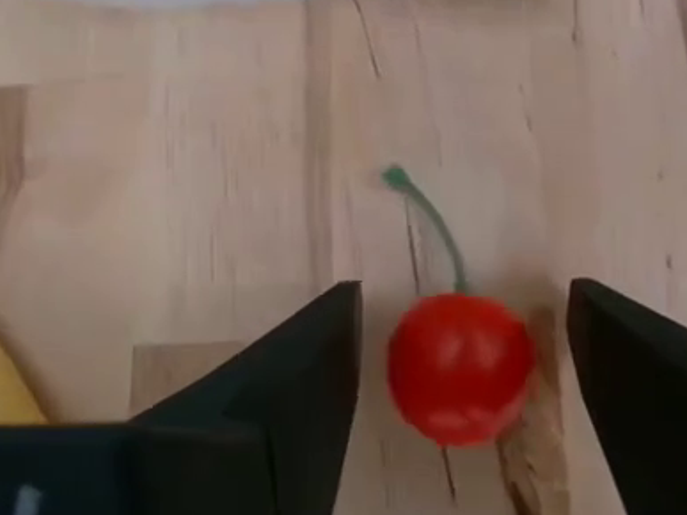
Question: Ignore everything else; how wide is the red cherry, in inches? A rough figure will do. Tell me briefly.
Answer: Best guess: 1 in.

